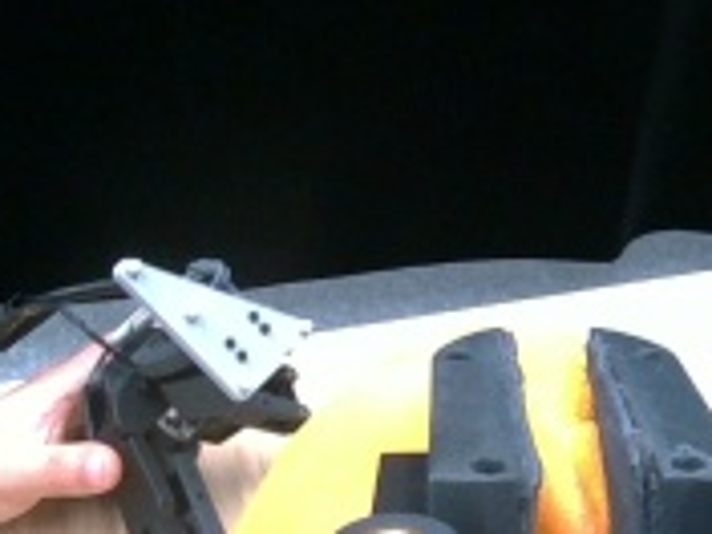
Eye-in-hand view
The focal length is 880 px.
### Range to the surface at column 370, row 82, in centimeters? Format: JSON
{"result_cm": 140.7}

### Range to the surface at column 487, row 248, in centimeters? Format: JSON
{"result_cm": 161.4}

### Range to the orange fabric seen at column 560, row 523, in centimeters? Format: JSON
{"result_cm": 8.4}

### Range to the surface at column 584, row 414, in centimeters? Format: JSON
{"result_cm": 10.1}

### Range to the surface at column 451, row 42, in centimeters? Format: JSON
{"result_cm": 139.7}

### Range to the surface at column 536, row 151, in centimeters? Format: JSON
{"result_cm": 152.7}

